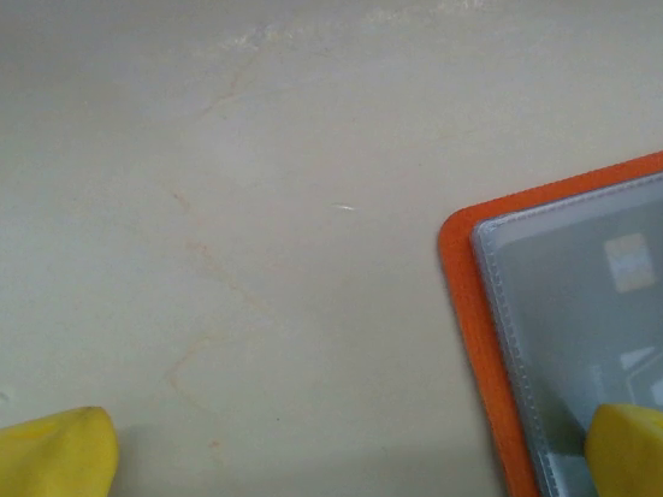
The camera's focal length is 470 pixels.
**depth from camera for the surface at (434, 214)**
4.1 inches

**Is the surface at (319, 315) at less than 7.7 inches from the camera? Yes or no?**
yes

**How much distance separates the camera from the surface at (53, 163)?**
4.2 inches

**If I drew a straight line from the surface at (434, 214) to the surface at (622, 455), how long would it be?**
2.2 inches

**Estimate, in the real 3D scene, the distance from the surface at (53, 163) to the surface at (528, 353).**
4.4 inches

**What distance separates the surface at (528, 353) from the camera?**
3.9 inches

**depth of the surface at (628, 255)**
3.9 inches

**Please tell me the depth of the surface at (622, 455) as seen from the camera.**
3.2 inches

